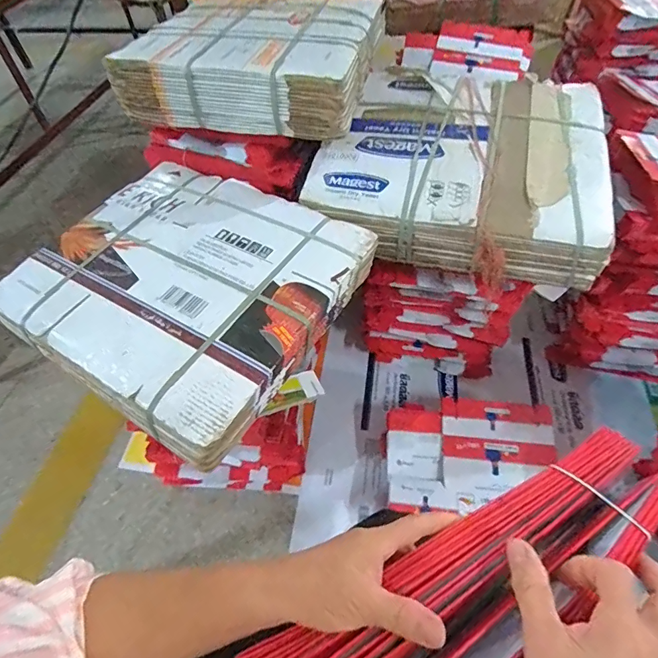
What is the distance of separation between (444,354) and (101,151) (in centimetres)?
170.9

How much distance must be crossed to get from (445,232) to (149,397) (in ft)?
1.734

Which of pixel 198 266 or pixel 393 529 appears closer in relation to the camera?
pixel 393 529

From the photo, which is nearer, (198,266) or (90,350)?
(90,350)

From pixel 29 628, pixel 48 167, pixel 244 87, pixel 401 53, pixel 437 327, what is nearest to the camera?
pixel 29 628

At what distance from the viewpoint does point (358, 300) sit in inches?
51.72

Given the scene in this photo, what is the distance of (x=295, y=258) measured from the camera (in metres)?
0.682

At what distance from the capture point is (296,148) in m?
0.857

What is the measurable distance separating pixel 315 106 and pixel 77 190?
1.471 meters

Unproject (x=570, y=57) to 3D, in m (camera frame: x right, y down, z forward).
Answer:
(0.870, -0.981, 1.591)

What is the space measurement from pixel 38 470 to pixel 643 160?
5.106ft

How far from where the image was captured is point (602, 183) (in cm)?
75.6

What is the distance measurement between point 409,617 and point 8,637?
250 millimetres

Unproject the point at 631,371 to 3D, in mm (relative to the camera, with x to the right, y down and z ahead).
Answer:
(755, 104, 1136)

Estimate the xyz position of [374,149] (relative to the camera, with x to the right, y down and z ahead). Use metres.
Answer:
(0.084, -0.342, 0.823)

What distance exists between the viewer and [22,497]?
1021 mm

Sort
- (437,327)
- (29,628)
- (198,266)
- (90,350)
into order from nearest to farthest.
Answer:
(29,628) → (90,350) → (198,266) → (437,327)

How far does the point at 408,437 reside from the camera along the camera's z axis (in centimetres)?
100.0

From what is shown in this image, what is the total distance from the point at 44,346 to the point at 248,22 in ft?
2.362

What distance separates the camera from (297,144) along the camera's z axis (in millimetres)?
855

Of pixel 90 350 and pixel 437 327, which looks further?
pixel 437 327

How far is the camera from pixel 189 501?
1.008 metres

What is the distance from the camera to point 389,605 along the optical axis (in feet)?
1.002
